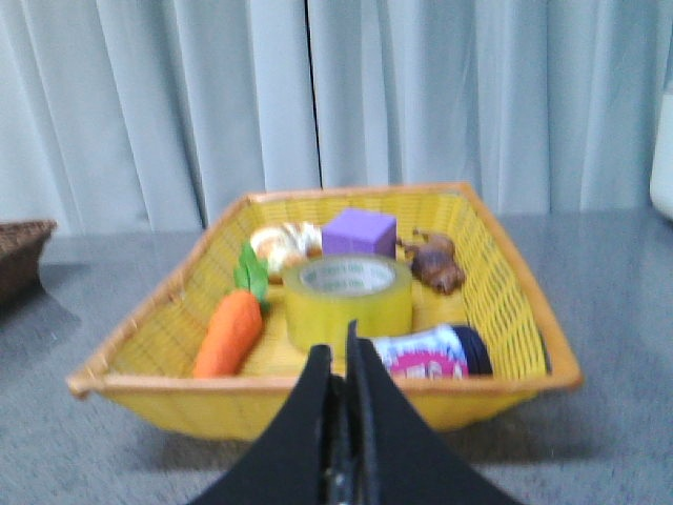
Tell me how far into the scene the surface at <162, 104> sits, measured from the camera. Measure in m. roughly 0.766 m
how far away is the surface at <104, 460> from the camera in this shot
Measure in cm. roughly 33.4 cm
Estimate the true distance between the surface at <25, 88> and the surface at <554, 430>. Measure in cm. roughly 82.2 cm
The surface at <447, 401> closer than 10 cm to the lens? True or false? false
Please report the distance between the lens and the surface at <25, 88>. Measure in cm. roughly 77.7 cm
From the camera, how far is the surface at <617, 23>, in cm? roughly 66.3 cm
